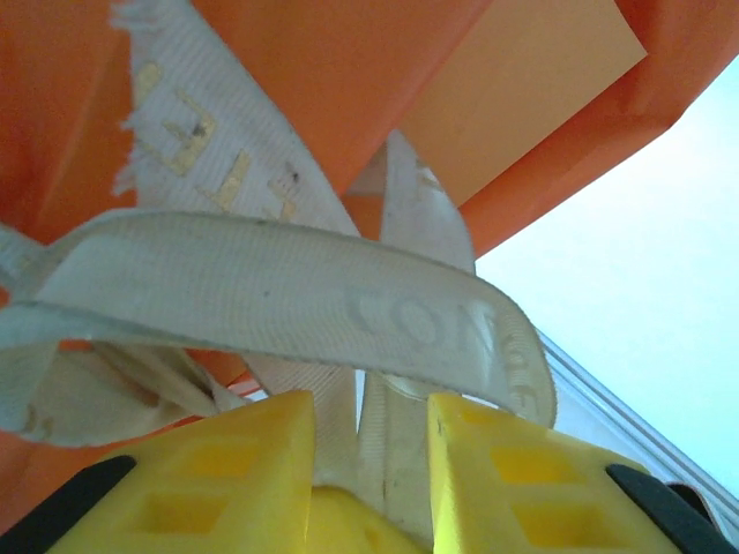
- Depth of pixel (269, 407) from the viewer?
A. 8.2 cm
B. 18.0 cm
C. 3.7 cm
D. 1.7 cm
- A
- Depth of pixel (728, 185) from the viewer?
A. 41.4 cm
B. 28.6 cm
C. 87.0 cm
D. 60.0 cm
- A
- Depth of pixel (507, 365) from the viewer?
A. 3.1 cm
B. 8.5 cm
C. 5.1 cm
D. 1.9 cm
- B
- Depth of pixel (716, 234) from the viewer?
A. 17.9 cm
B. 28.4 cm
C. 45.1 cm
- C
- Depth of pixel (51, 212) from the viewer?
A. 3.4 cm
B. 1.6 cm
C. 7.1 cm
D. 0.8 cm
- C
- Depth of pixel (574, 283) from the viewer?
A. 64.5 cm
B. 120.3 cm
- A
